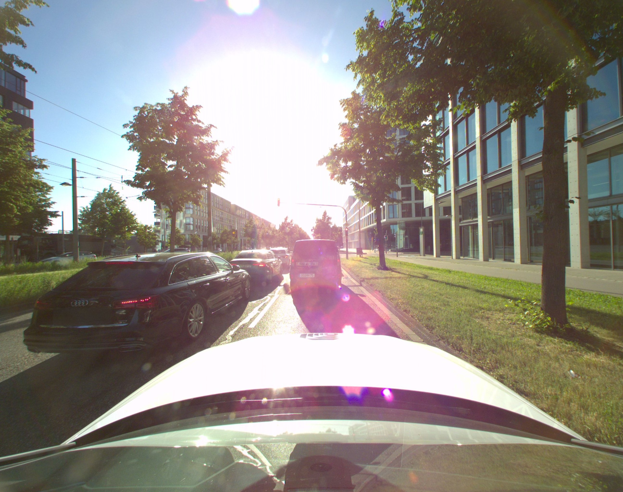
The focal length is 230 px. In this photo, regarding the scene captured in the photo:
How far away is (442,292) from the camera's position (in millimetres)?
6721

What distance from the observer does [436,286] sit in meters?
7.64

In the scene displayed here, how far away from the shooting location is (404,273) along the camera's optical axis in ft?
36.7

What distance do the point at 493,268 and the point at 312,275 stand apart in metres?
12.9

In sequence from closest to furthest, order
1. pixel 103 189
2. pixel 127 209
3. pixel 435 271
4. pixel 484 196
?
pixel 435 271 < pixel 484 196 < pixel 127 209 < pixel 103 189

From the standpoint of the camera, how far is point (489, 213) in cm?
2034

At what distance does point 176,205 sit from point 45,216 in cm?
2202

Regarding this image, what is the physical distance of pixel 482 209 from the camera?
20.5 meters

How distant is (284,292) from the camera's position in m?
7.70

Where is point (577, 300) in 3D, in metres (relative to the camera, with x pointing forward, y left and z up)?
(5.84, -6.57, -1.37)

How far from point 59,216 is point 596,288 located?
42.3 m

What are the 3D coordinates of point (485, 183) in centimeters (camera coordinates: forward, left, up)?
(2034, -1484, 525)

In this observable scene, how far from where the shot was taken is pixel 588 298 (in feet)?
20.0

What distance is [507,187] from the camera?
2222cm

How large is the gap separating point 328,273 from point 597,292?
8066 mm

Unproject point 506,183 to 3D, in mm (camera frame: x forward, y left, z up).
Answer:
(20682, -16881, 5335)

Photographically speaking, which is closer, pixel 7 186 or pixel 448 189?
pixel 7 186

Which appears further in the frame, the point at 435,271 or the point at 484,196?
the point at 484,196

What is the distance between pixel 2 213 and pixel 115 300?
19882 millimetres

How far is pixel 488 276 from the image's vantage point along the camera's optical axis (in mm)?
11268

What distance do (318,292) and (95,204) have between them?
40.4 meters

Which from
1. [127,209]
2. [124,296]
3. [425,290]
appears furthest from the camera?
[127,209]

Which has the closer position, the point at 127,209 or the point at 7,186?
the point at 7,186
